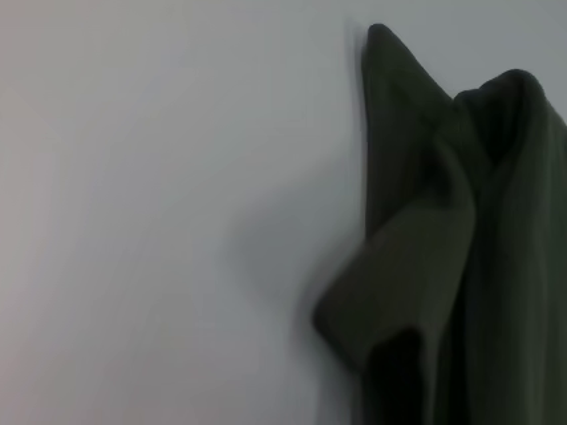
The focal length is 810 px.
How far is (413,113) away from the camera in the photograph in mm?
293

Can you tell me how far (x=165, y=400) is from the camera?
17.2 centimetres

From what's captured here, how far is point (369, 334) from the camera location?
0.218m

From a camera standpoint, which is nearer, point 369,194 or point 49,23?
point 49,23

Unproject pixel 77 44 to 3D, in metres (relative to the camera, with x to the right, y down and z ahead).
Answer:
(-0.049, -0.040, 0.198)

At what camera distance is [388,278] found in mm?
230

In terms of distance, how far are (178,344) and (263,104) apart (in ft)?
0.290

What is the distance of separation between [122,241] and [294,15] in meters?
0.125

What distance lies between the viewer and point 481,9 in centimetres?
40.3

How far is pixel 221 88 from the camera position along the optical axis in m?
0.231

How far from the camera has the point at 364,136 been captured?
275 millimetres

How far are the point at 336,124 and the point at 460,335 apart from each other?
0.258 ft

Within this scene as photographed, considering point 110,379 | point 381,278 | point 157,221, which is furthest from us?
point 381,278

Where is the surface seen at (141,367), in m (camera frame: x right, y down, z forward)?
(-0.030, 0.032, 0.171)

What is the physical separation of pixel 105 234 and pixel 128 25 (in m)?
0.064

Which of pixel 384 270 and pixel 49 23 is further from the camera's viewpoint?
pixel 384 270

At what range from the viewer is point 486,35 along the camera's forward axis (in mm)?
394

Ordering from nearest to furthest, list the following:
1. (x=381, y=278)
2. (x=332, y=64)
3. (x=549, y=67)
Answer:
(x=381, y=278) < (x=332, y=64) < (x=549, y=67)

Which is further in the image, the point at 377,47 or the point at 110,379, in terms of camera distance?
the point at 377,47

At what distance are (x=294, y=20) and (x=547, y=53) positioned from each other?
0.225 meters

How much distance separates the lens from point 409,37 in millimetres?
332

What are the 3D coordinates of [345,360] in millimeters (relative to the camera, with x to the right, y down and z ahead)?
(17, 40, 217)

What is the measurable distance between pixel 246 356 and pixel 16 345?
0.188ft
